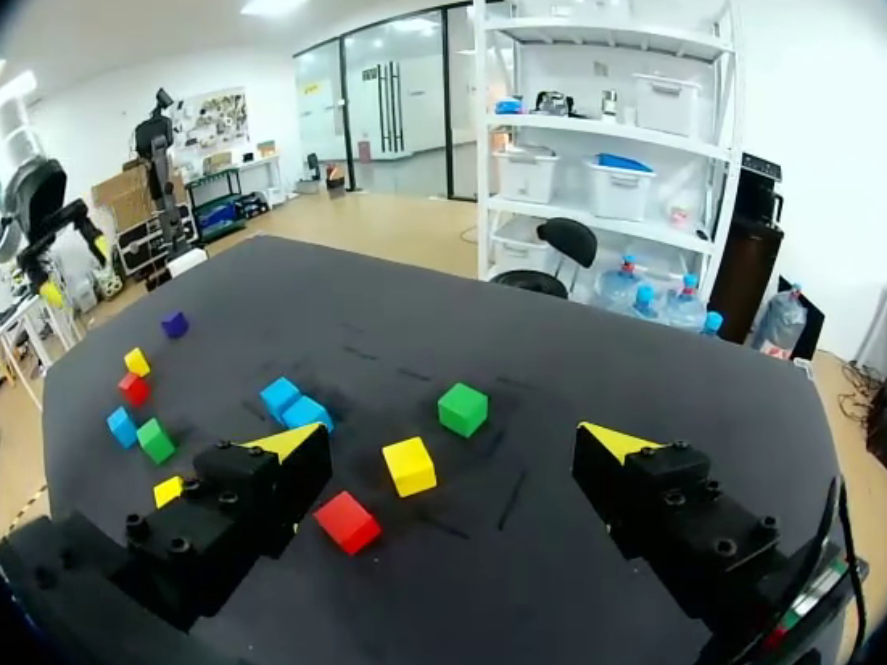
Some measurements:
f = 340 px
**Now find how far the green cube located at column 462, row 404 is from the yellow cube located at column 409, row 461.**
Approx. 3 inches

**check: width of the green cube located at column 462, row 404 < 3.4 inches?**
Yes

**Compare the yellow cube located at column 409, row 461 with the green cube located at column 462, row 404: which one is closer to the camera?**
The yellow cube

